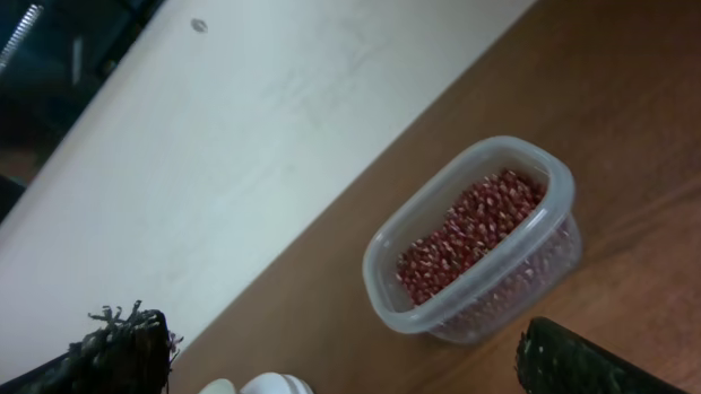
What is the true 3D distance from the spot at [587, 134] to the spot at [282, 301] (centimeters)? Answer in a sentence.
The spot at [587, 134] and the spot at [282, 301] are 44.6 centimeters apart.

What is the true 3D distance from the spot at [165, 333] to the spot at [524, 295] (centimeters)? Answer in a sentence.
The spot at [165, 333] and the spot at [524, 295] are 23.3 centimeters apart.

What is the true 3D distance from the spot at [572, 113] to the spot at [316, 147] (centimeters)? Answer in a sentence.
The spot at [572, 113] and the spot at [316, 147] are 37.8 centimeters apart.

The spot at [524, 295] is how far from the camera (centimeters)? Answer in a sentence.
The depth of the spot at [524, 295] is 25.1 centimeters.

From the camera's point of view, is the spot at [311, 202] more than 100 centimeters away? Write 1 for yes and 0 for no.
0

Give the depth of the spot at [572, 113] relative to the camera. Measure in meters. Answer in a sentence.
The depth of the spot at [572, 113] is 0.356 meters.

